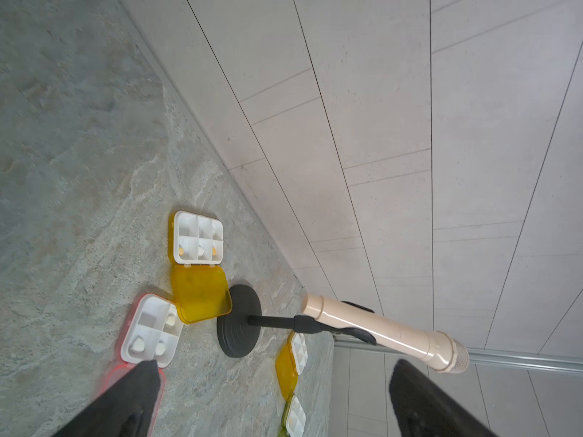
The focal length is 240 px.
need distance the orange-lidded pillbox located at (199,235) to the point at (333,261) Looks like 363 mm.
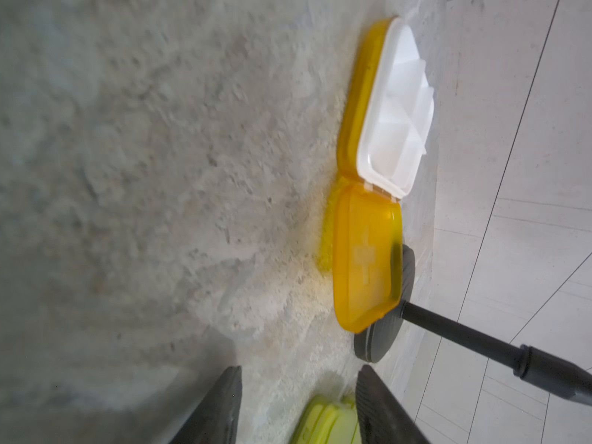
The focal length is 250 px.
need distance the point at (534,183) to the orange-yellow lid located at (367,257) Looks like 302 mm.
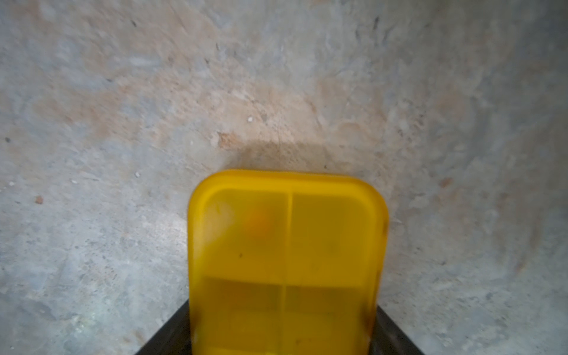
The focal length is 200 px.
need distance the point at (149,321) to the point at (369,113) Looks like 140 mm.
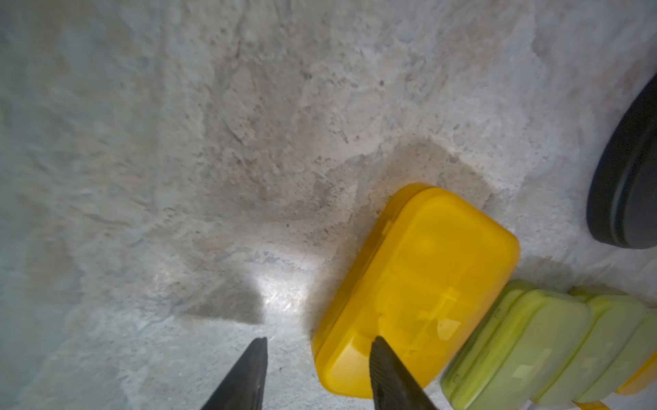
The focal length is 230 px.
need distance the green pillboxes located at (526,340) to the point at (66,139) Looks like 221 mm.
